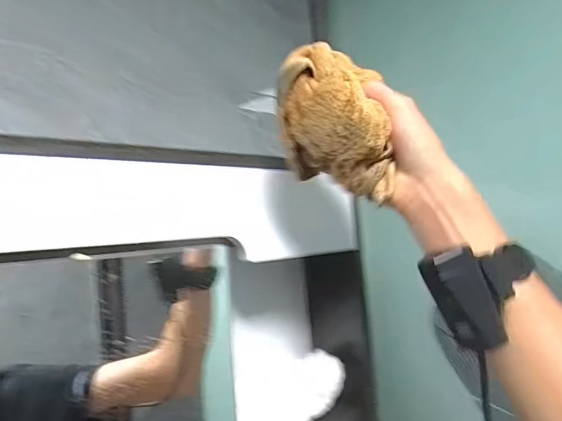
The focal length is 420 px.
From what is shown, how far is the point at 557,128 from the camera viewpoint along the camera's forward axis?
115.8 cm

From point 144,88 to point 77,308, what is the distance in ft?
4.31

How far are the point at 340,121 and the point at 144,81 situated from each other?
29.8 cm

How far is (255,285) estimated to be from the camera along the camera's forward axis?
0.69m

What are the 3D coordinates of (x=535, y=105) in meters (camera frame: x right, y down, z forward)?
(0.754, -0.313, 1.255)

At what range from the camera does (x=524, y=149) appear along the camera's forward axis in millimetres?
1278

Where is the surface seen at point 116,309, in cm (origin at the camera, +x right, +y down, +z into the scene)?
(-64.5, 39.0, 166.0)

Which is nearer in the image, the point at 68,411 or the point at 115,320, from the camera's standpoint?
the point at 68,411

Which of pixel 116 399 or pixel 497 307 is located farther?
pixel 116 399

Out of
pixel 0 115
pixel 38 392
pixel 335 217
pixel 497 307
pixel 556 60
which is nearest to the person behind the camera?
pixel 497 307

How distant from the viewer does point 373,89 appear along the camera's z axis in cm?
36.2

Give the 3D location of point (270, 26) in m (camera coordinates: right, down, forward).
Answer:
(-0.018, -0.305, 0.701)

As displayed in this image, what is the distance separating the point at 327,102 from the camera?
0.36m

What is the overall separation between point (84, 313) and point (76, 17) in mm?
1366

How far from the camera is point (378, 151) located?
34.9 centimetres

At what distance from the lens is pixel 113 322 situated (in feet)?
5.43

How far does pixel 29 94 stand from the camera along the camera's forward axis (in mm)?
439

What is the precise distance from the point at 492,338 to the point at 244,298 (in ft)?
1.51

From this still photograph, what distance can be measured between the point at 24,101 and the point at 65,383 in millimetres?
461

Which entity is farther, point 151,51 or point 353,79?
point 151,51

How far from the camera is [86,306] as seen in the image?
1601 millimetres

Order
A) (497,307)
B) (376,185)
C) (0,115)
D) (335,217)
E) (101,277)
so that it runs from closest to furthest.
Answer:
(497,307) → (376,185) → (0,115) → (335,217) → (101,277)

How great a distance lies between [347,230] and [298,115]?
0.22m
